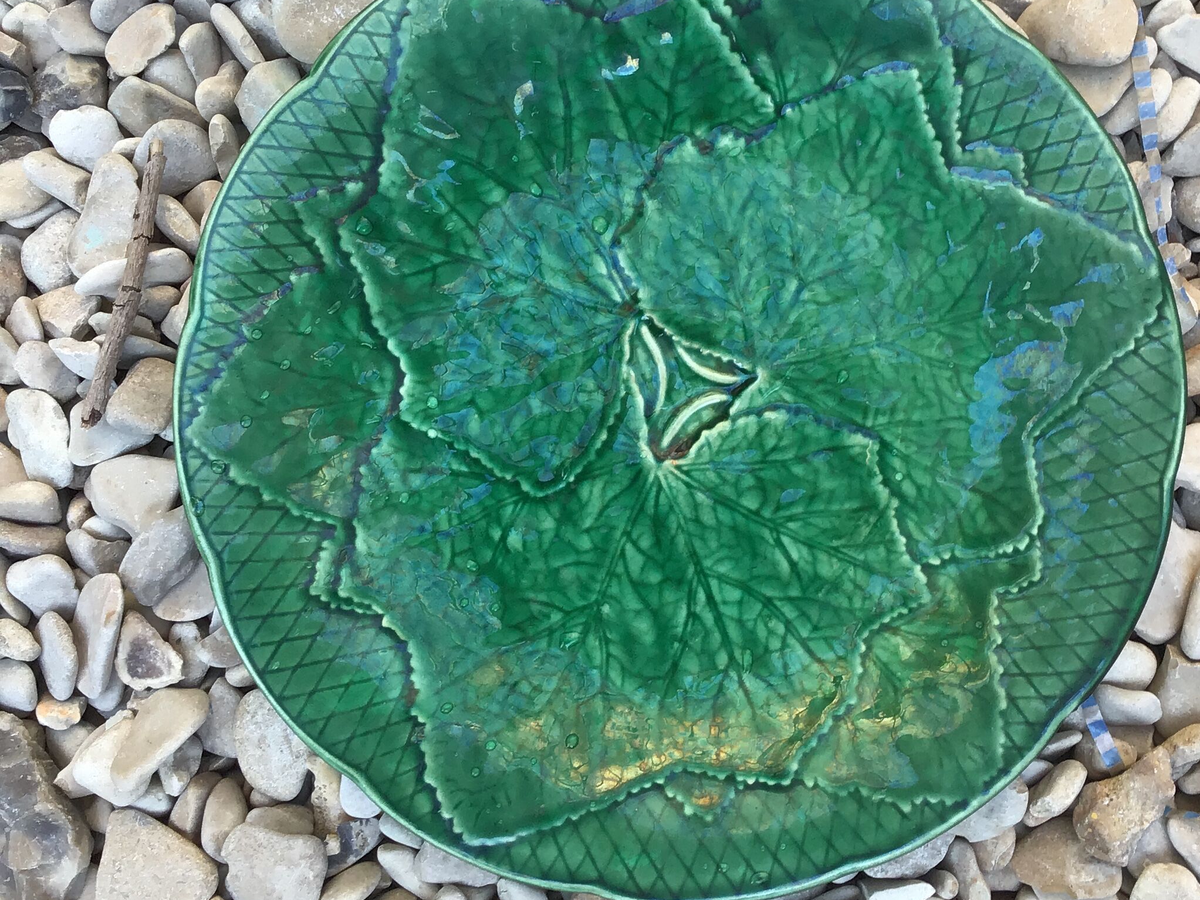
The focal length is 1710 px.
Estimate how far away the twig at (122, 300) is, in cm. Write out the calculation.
Edges: (162, 145), (90, 428)
Real span ≈ 6.6 cm
Span in the image = √((162 - 90)² + (428 - 145)²) = 292 px
Depth = focal length · real span / span in the image = 1710 · 6.6 / 292 = 38.7 cm
